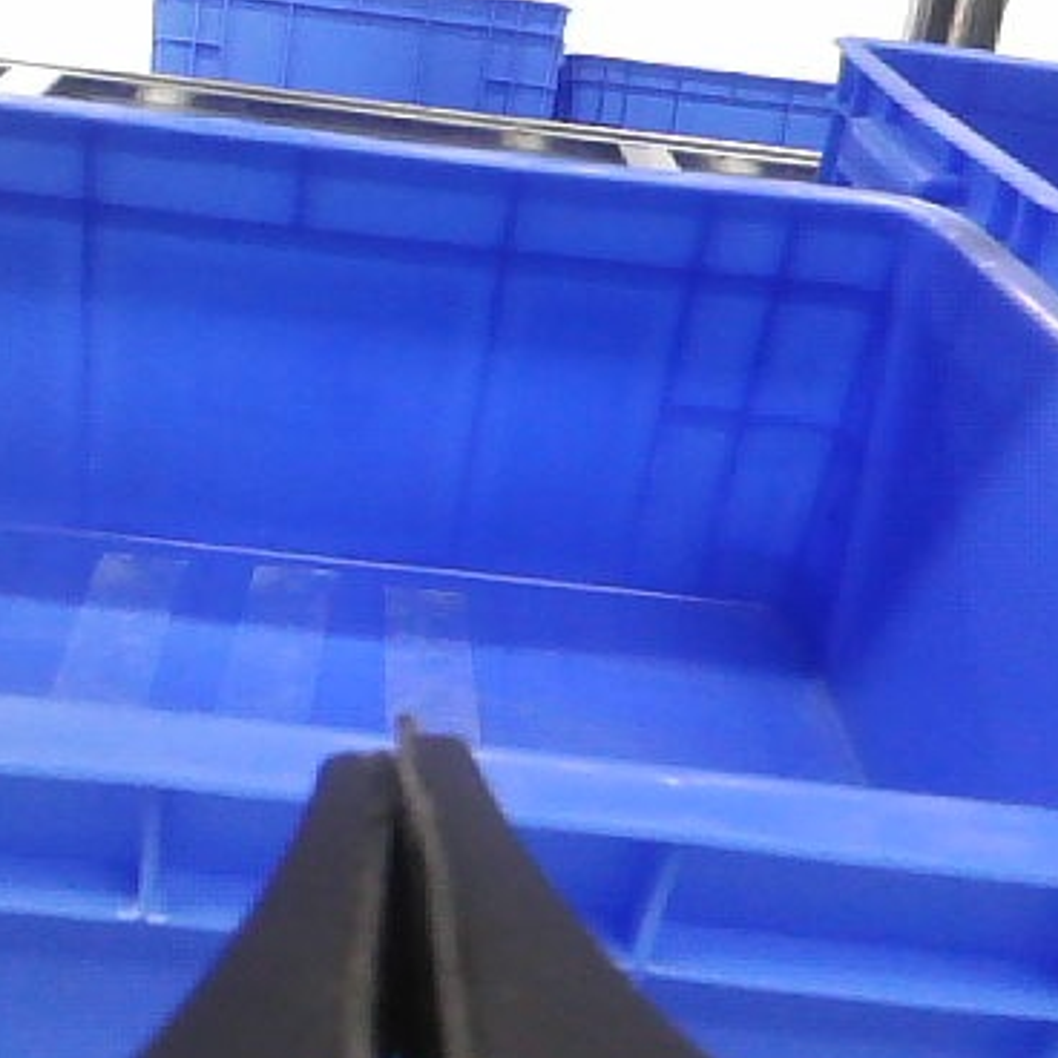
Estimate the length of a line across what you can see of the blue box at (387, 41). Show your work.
Real span ≈ 41.9 cm
Edges: (155, 13), (558, 62)
Span in pixels = sqrt((558 - 155)^2 + (62 - 13)^2) = 406 px
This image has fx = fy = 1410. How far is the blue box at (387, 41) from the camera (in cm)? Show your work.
Distance = focal length * real span / span in pixels = 1410 * 41.9 / 406 = 145.5 cm
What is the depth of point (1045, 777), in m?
0.350
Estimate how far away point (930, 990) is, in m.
0.200
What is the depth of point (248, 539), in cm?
52.3
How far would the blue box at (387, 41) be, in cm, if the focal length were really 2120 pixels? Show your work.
Distance = focal length * real span / span in pixels = 2120 * 41.9 / 406 = 218.8 cm
